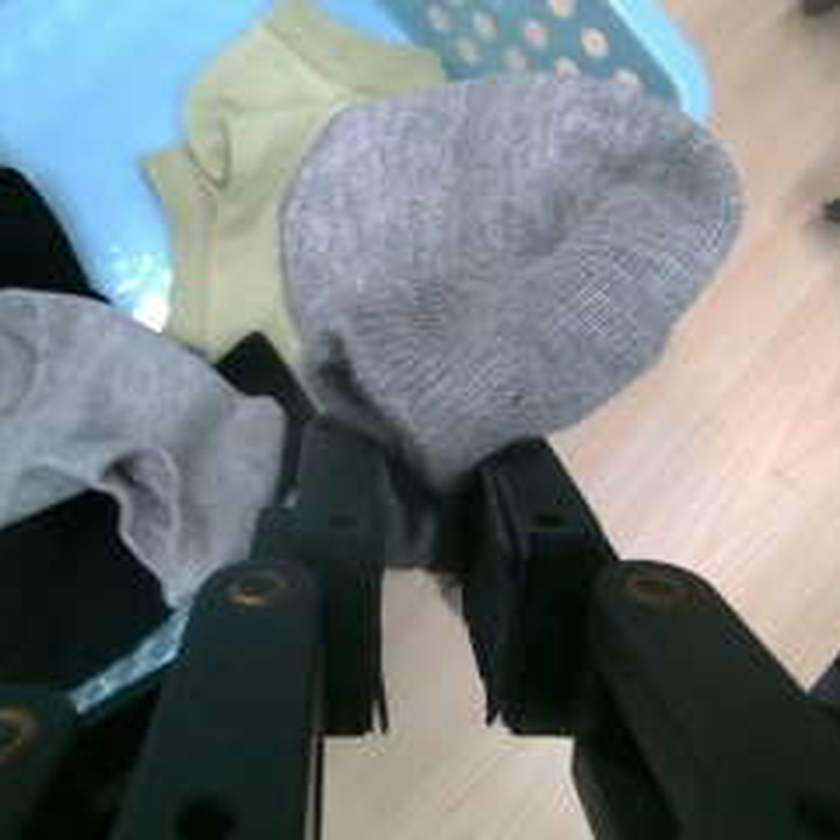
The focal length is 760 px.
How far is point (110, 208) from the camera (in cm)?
26.2
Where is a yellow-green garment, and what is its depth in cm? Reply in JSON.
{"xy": [302, 64], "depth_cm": 26.8}
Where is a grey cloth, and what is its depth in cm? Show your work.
Position in the image: (47, 404)
Endpoints: (52, 504), (125, 315)
Apparent size = √((125 − 52)² + (504 − 315)²) = 203 px
Physical size ≈ 6.4 cm
Distance from the camera = focal length × physical size ÷ apparent size = 760 × 6.4 ÷ 203 = 24.0 cm
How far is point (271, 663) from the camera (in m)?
0.062
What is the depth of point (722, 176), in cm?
10.2
